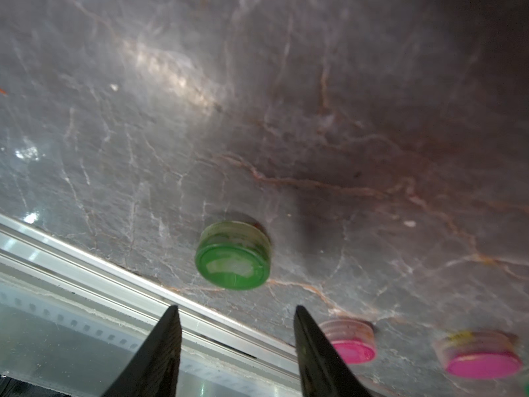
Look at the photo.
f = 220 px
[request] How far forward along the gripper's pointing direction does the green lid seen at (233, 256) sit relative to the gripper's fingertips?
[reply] Roughly 0.9 centimetres.
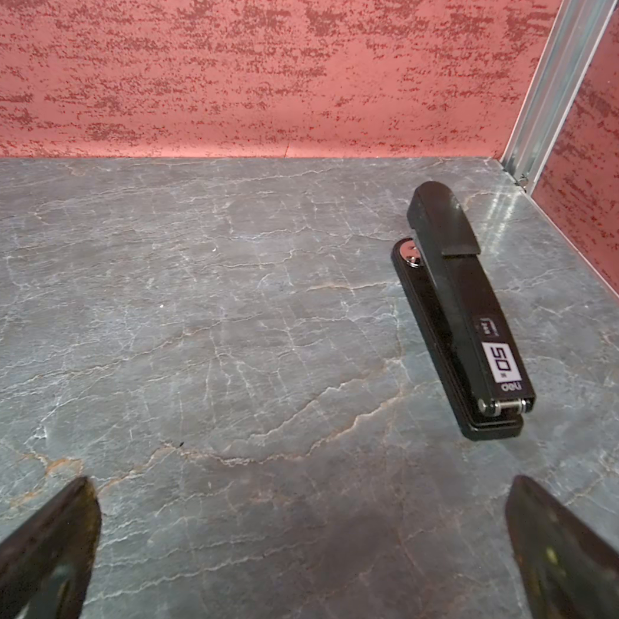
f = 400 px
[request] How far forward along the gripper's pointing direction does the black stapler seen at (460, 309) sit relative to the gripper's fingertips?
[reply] Roughly 12.4 centimetres.
